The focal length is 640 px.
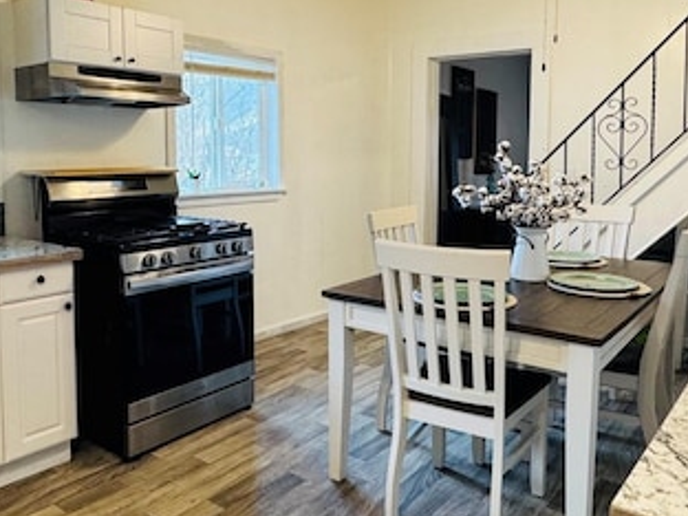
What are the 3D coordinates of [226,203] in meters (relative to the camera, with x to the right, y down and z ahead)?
(-0.78, -0.37, 4.14)

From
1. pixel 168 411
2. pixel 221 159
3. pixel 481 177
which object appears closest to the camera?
pixel 168 411

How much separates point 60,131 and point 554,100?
11.4ft

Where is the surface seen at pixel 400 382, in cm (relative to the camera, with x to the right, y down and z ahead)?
(20, 44, 236)

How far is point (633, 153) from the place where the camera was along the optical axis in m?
4.59

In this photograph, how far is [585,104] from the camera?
471 cm

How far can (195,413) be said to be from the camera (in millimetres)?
3060

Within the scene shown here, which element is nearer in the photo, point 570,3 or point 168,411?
point 168,411

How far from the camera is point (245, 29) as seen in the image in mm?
4122

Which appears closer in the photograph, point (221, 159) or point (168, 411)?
point (168, 411)

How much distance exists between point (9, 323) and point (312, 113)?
2.88 metres

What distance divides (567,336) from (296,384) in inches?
78.7

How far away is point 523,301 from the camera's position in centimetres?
247

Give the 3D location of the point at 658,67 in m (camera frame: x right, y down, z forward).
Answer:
(2.15, -1.33, 4.44)

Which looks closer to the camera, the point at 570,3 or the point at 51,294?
the point at 51,294

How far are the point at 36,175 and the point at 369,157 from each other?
308 cm

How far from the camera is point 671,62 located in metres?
4.40

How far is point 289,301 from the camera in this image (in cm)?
475

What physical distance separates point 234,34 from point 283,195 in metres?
1.16

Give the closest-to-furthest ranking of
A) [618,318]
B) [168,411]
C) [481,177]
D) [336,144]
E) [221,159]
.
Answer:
[618,318] → [168,411] → [221,159] → [336,144] → [481,177]

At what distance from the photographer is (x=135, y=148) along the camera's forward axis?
11.6ft

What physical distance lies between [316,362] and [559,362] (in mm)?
2189

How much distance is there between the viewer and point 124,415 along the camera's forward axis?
2763mm
